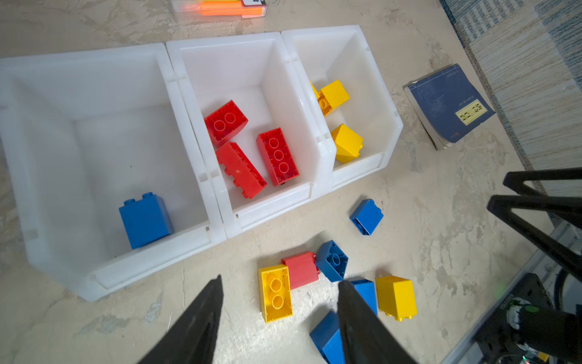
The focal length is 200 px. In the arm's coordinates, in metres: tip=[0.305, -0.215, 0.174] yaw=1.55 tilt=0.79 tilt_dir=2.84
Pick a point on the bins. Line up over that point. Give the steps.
Bins: at (170, 59)
Going straight down, the gripper lands at: (240, 261)
Error right in the image ~ -0.082 m
Error up in the image ~ 0.170 m
Image right, in the arm's axes = (cos(yaw), sin(yaw)) = (cos(1.55), sin(1.55)) = (0.021, 1.000)
Image up, in the arm's axes = (-sin(yaw), cos(yaw)) = (-1.000, 0.021)
Move = error right * image right + error up * image up = -0.082 * (0.021, 1.000) + 0.170 * (-1.000, 0.021) = (-0.172, -0.078) m
Goal = tip + move = (0.305, -0.215) + (-0.172, -0.078) = (0.133, -0.293) m
Length of the move = sqrt((-0.172)**2 + (-0.078)**2) = 0.189 m
Lined up before the move (within 0.02 m)? 0.189 >= 0.02, so no
